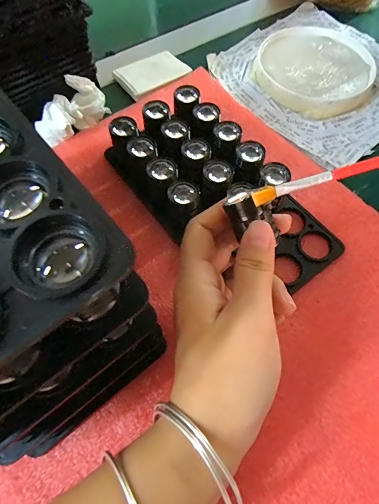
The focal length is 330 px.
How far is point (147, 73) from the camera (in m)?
0.345
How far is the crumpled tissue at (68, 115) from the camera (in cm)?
30.0
